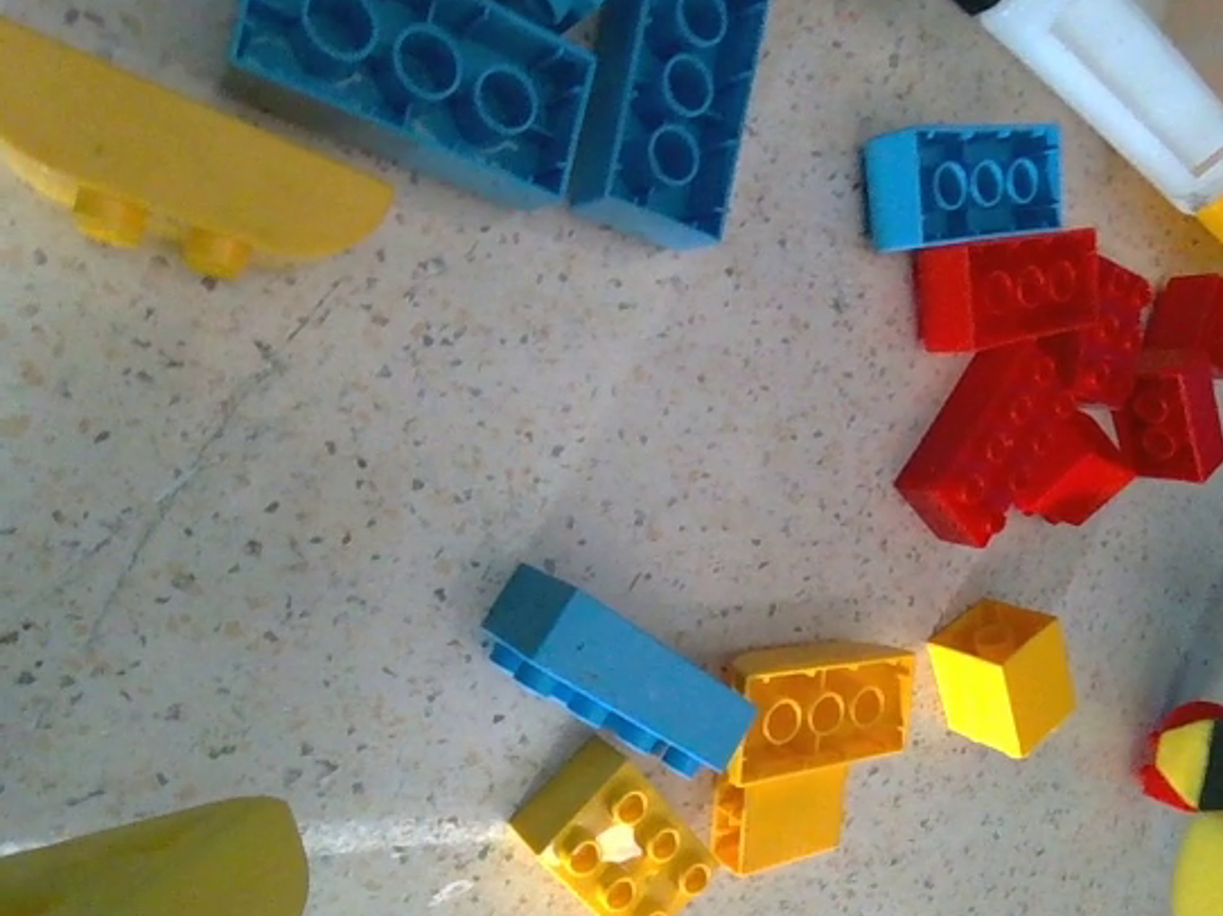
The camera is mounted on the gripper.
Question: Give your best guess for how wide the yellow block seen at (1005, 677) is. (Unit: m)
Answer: Best guess: 0.045 m.

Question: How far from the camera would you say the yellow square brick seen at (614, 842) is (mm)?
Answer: Close to 220 mm.

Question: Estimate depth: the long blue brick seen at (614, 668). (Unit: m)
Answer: Somewhere near 0.199 m.

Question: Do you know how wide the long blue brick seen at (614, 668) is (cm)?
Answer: Around 2.5 cm, I'd say.

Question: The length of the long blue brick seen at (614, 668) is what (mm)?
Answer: About 70 mm.

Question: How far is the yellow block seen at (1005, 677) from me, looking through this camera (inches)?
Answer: Somewhere near 11.1 in.

